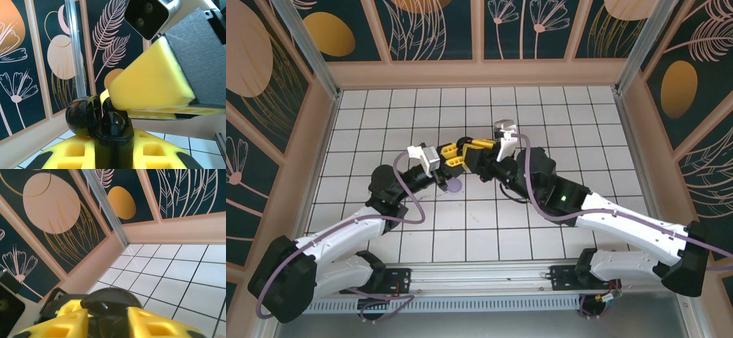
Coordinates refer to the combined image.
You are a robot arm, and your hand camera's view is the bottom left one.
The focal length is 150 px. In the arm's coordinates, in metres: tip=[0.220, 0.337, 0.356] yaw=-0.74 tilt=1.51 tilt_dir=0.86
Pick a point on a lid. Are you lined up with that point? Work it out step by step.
Lid: at (110, 301)
Spot straight below the gripper: (109, 317)
Error right in the image: about 0.005 m
Error up in the image: about 0.007 m
Image right, in the arm's axes = (cos(yaw), sin(yaw)) = (cos(-0.74), sin(-0.74)) = (0.738, -0.674)
Image up, in the arm's axes = (-sin(yaw), cos(yaw)) = (0.674, 0.738)
Move = error right * image right + error up * image up = 0.005 * (0.738, -0.674) + 0.007 * (0.674, 0.738) = (0.008, 0.002) m
Target = tip + move = (0.220, 0.337) + (0.008, 0.002) = (0.228, 0.339) m
Length of the move = sqrt(0.008^2 + 0.002^2) = 0.008 m
Lined up (within 0.02 m)? 0.008 < 0.02, so yes
